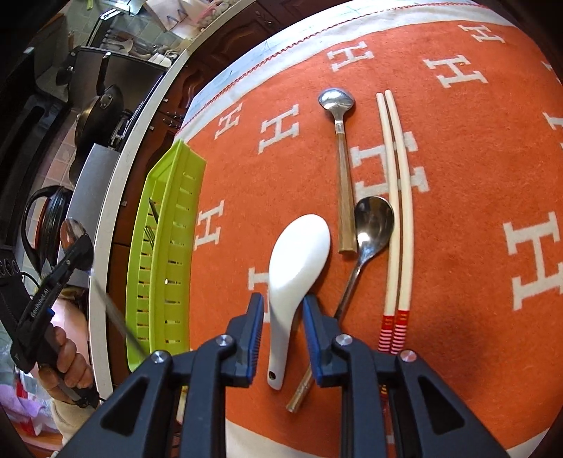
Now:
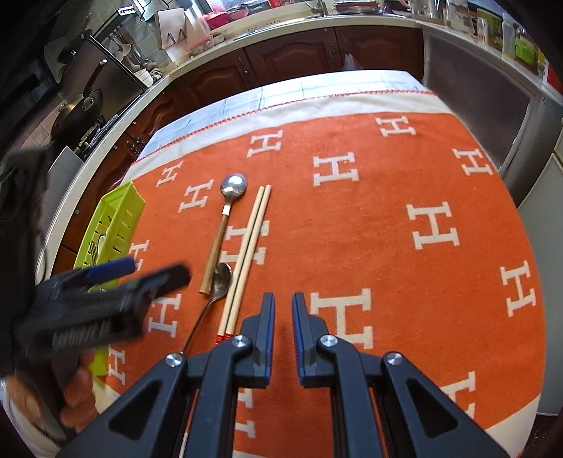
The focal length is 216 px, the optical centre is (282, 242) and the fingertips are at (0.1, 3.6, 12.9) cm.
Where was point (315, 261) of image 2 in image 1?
[493, 179]
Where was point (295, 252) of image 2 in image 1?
[465, 169]
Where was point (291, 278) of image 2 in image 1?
[473, 205]
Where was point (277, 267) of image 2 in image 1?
[450, 191]
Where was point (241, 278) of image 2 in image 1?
[406, 215]
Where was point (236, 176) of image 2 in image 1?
[331, 91]
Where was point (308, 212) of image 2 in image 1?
[455, 117]
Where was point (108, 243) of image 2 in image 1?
[167, 219]
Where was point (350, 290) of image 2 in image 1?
[538, 215]
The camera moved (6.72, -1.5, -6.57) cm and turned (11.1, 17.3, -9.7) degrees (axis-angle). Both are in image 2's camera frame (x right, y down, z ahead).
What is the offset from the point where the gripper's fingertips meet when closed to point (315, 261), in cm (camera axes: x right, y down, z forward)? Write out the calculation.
In image 1: (493, 179)
Lens distortion: too large to triangulate
Estimated depth ≈ 17.3 cm
Right of the camera = (x - centre x) * depth / focal length = (315 - 282) * 17.3 / 216 = 2.6 cm
Down from the camera = (y - centre y) * depth / focal length = (261 - 242) * 17.3 / 216 = 1.5 cm
From the fingertips = (right, down, depth) - fingertips = (2.6, 1.5, 17.3) - (0.1, 3.6, 12.9) = (2.5, -2.1, 4.4) cm
Between the fingers? no
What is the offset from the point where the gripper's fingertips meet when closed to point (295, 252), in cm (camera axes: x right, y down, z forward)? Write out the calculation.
In image 1: (465, 169)
Lens distortion: too large to triangulate
Estimated depth ≈ 18.2 cm
Right of the camera = (x - centre x) * depth / focal length = (295 - 282) * 18.2 / 216 = 1.1 cm
Down from the camera = (y - centre y) * depth / focal length = (252 - 242) * 18.2 / 216 = 0.8 cm
From the fingertips = (right, down, depth) - fingertips = (1.1, 0.8, 18.2) - (0.1, 3.6, 12.9) = (1.0, -2.8, 5.3) cm
Between the fingers? no
